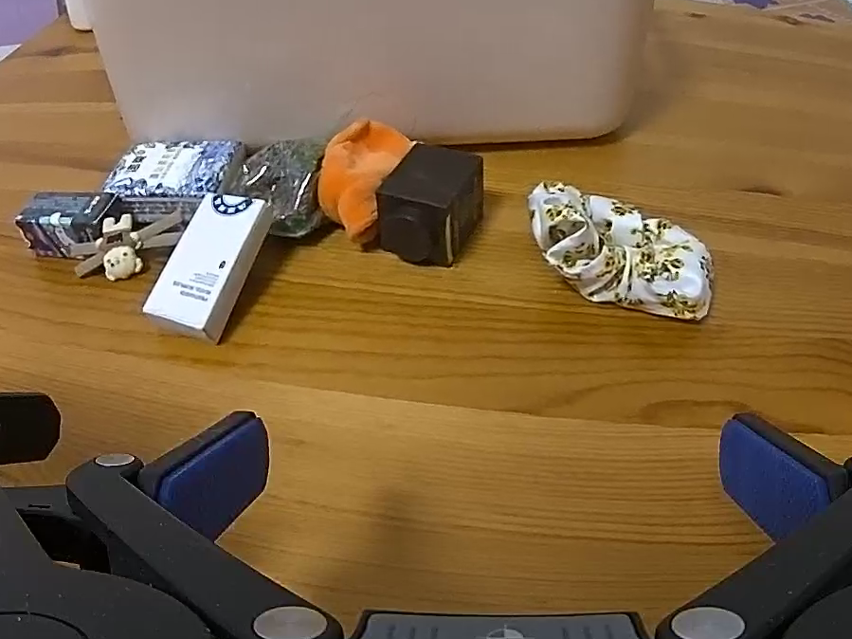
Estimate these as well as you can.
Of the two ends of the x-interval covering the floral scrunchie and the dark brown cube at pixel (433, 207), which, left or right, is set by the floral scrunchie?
right
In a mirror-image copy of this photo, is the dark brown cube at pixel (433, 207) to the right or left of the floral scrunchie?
right
